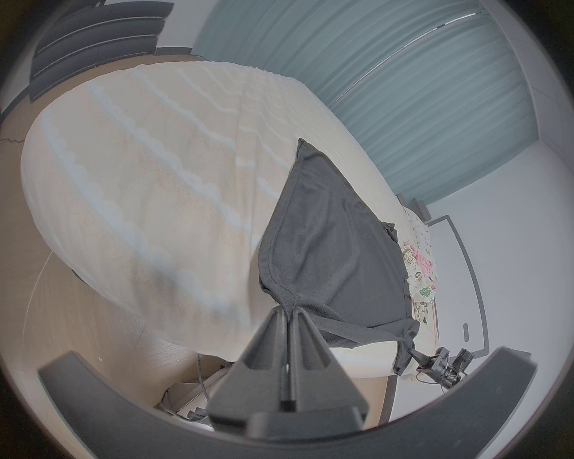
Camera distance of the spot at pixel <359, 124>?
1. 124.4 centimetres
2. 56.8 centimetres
1
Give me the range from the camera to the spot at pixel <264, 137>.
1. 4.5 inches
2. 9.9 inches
2
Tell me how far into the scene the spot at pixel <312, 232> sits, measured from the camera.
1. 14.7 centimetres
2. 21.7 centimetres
2
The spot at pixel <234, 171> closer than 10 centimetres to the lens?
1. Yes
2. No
2
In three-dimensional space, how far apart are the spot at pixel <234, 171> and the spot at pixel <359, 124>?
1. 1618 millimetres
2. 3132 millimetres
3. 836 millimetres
1
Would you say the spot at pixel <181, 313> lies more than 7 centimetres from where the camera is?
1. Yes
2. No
1
